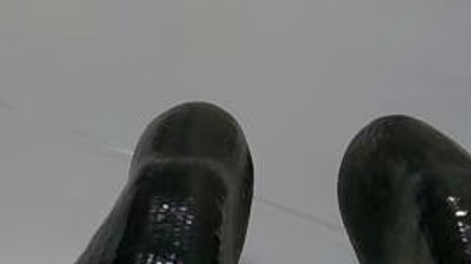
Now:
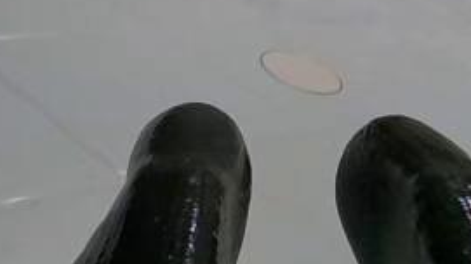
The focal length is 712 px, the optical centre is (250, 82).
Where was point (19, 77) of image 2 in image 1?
out of view
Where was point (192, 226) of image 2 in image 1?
on the gripper
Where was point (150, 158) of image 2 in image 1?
on the gripper
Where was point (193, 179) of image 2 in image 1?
on the gripper
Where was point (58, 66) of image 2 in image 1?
out of view
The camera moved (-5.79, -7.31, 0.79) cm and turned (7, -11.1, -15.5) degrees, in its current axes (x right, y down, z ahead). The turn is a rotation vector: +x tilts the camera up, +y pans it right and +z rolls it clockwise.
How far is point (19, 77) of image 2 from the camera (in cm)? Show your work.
Match in image 1: out of view, so can't triangulate
Depth by eye ≈ 29.5 cm
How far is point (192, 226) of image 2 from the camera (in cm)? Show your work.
Match in image 1: it moves with the camera, so can't triangulate
Depth by eye ≈ 7.0 cm
